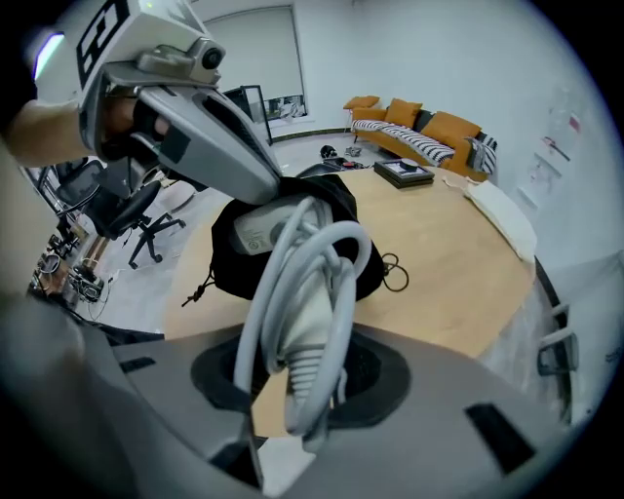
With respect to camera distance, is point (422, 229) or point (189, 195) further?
point (189, 195)

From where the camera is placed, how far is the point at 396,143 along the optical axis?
3.710 ft

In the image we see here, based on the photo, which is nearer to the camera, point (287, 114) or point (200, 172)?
point (200, 172)

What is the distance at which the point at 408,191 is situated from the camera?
12.43 inches

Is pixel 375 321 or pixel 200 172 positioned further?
pixel 375 321

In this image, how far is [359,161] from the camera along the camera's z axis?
56.26 inches

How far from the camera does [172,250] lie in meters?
0.998

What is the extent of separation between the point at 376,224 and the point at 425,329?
0.187m

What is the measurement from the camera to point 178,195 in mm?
1346

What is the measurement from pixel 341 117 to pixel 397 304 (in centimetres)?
323.5

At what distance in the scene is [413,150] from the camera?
3.186 ft

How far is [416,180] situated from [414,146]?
1.129 meters

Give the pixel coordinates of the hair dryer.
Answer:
[256, 231]

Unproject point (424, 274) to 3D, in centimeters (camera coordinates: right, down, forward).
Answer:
(18.0, 3.9, 18.4)

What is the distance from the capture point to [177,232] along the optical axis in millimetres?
1124

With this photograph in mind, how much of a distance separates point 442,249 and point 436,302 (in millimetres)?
106

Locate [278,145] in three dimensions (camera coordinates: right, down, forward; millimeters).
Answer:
(-452, -1751, 2193)

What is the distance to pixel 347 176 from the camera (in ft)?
1.239
